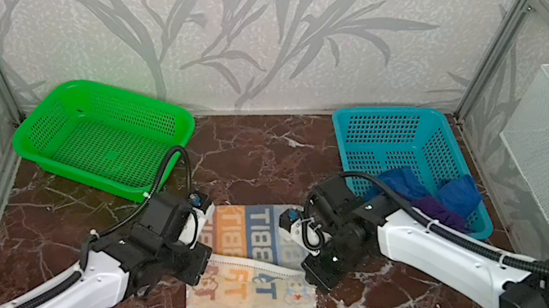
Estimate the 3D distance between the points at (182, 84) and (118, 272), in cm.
70.7
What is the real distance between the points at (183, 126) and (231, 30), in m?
0.253
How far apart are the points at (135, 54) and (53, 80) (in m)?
0.235
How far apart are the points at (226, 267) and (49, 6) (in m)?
0.684
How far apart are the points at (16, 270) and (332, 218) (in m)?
0.651
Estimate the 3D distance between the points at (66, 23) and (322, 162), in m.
0.683
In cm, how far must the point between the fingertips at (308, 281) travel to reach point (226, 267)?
15.4
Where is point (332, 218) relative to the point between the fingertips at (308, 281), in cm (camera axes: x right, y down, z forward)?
0.6, -13.8, -16.2
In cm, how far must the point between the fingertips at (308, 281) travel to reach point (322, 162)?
35.4
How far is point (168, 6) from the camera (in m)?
1.044
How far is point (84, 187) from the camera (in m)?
1.085
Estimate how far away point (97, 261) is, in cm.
58.9
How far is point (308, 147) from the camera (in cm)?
117.7
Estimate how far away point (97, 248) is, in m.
0.613
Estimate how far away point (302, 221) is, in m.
0.805
